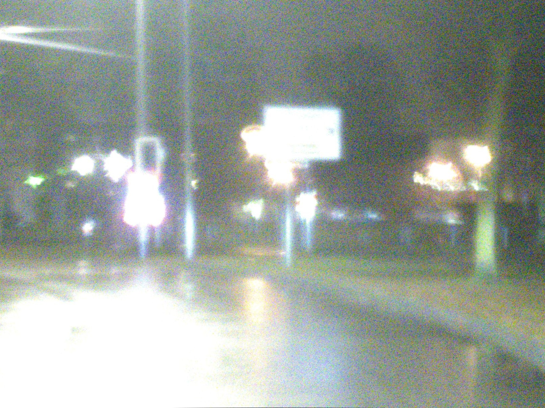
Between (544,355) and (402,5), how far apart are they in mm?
10034

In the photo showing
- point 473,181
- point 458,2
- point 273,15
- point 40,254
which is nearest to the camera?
point 473,181

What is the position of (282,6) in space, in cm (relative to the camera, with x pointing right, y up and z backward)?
(21, 406, -2415)

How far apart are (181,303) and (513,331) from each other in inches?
744

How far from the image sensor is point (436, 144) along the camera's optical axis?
81.0ft

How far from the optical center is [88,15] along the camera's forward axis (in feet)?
158

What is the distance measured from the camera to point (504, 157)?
1955 centimetres

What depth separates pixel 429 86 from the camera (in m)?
24.5

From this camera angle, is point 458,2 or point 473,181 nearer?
point 473,181

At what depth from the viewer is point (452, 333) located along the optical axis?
527 inches

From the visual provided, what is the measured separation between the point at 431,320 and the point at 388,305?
7.12 feet

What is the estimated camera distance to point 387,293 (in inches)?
727

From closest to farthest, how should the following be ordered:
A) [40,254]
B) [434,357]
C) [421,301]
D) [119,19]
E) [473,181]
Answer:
[434,357], [421,301], [473,181], [40,254], [119,19]

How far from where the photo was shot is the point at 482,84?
21.9 metres

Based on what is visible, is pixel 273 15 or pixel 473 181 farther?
pixel 273 15

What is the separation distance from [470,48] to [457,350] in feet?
31.4

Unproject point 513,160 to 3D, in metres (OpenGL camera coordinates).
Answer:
(4.06, 0.72, -19.69)

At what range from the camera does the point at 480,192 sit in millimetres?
19598

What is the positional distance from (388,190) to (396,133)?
1.23 meters

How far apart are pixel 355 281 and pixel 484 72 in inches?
180

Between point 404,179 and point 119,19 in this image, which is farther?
point 119,19

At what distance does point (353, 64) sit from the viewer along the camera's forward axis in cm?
2462

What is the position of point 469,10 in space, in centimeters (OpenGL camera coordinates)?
(353, 345, -2094)
